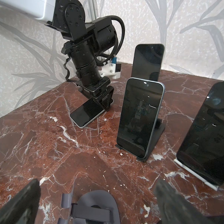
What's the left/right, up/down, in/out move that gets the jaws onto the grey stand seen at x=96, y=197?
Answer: 0.3 cm right, 15.9 cm down and 8.7 cm forward
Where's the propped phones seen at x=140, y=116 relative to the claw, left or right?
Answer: right
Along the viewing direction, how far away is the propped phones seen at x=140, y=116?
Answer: 24.5 cm
